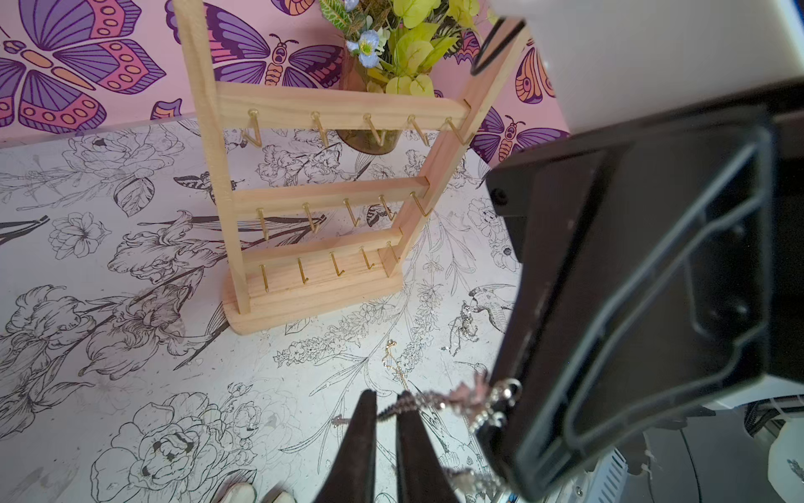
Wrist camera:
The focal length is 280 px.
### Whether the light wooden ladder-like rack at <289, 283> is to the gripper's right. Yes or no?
no

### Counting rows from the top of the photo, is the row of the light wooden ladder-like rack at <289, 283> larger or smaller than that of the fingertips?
smaller

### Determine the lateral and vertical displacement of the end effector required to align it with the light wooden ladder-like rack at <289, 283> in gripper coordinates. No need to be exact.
4 inches left, 4 inches down

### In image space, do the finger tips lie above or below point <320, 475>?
above

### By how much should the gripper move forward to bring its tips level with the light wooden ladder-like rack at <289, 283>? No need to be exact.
approx. 8 inches

